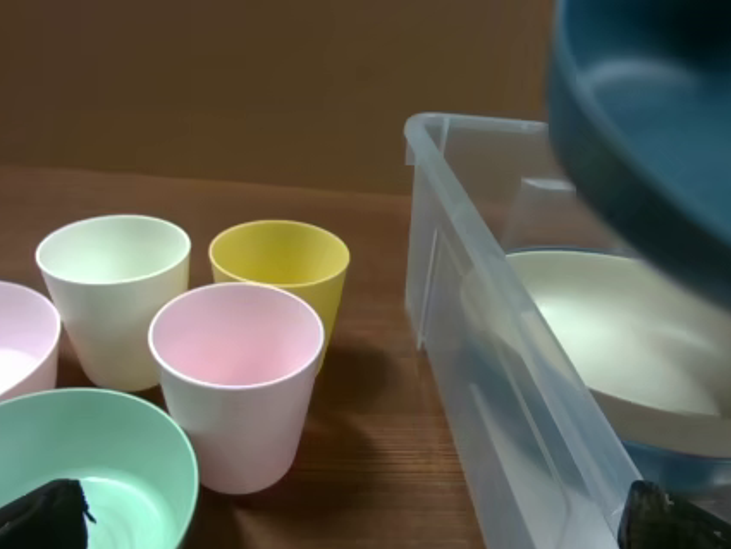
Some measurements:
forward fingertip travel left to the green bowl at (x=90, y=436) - 139 mm
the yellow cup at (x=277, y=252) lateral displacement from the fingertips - left: 49 mm
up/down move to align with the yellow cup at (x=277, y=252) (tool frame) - down: 46 mm
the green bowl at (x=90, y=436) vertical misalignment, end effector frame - down: 97 mm
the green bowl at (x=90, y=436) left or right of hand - left
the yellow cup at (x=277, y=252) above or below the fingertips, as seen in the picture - above
